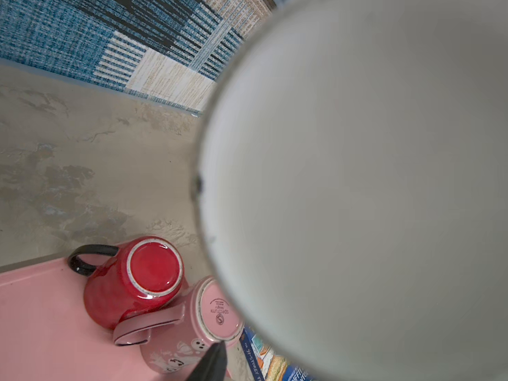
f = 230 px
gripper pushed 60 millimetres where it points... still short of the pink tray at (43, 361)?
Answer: yes
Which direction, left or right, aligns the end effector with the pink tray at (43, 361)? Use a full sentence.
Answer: To reach the pink tray at (43, 361), the hand has to go left.
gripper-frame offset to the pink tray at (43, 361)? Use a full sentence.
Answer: It's 241 millimetres to the left, 158 millimetres down and 83 millimetres forward in the gripper's frame.
